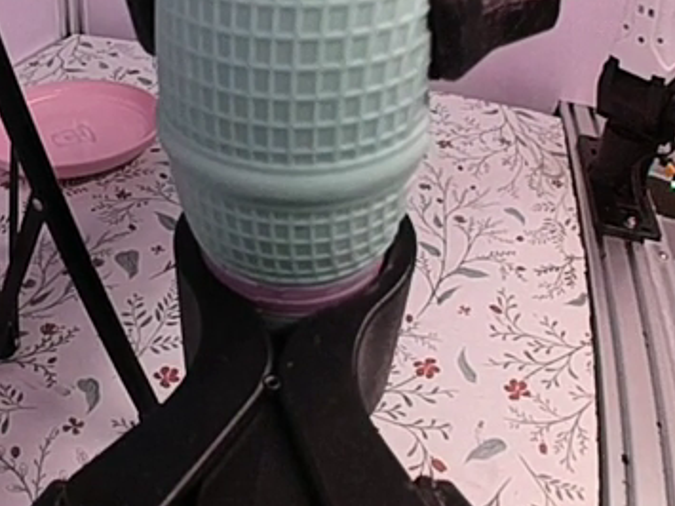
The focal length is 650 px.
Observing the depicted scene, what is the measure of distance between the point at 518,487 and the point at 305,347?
30.2 cm

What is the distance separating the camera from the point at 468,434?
38.5 centimetres

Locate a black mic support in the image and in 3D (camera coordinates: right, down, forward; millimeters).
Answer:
(276, 444), at (-8, 28, 93)

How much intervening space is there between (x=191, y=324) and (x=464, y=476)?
0.954ft

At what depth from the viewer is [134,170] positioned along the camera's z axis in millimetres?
583

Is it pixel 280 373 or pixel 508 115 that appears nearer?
pixel 280 373

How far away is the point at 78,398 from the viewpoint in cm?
36.8

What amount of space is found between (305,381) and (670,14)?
1.719ft

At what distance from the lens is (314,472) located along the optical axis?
8.6 centimetres

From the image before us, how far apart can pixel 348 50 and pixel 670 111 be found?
1.852ft

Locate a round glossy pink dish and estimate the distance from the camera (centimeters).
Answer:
(69, 130), 62.2 centimeters

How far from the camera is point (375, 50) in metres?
0.083

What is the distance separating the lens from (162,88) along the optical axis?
0.093 metres

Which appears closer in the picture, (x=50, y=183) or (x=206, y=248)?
(x=206, y=248)

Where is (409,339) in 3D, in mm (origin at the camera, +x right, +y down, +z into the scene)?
(50, 60, 447)

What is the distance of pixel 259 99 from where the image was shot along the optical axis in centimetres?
8.5

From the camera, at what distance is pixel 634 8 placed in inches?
19.49

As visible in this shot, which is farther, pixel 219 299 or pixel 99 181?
pixel 99 181

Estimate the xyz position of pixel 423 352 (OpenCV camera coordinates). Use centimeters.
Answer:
(5.9, 6.8, 43.9)
